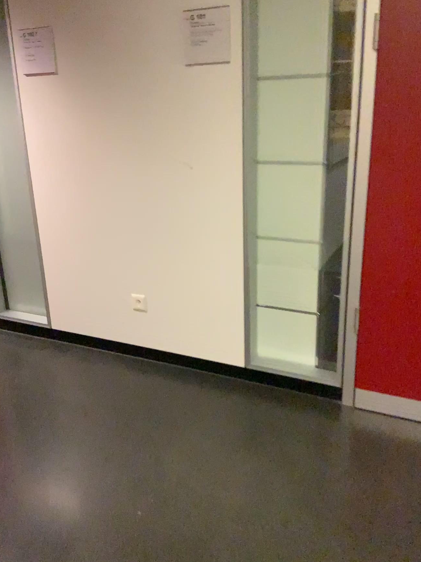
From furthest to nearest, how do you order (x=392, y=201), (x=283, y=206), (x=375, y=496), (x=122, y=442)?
(x=283, y=206), (x=122, y=442), (x=392, y=201), (x=375, y=496)

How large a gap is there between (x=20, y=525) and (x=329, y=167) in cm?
178

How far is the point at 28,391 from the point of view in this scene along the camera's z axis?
2573 millimetres

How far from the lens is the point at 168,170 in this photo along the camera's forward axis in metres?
2.41

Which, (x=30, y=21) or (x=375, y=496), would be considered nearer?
(x=375, y=496)

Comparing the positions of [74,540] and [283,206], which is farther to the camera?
[283,206]

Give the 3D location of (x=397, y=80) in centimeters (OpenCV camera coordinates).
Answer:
(68, -73, 187)

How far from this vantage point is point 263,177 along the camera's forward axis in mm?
2338

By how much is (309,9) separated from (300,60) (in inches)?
7.5

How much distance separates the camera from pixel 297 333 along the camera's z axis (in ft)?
8.27

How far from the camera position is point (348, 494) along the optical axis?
73.6 inches

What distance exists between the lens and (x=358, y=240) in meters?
2.12

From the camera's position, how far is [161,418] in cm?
233

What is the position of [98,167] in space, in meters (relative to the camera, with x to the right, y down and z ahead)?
(-0.56, -0.57, 2.58)

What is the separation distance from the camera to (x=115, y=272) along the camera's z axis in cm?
274

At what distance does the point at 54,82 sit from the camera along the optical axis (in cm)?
253

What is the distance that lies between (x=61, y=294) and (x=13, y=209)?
2.00 ft

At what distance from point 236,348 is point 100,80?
1.44 m

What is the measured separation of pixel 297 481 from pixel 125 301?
51.6 inches

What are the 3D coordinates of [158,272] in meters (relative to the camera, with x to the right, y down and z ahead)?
(-0.26, -0.04, 2.62)

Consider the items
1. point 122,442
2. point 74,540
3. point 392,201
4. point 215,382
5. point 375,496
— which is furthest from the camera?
point 215,382

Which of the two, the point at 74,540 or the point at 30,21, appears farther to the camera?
the point at 30,21

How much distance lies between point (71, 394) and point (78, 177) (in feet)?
3.58
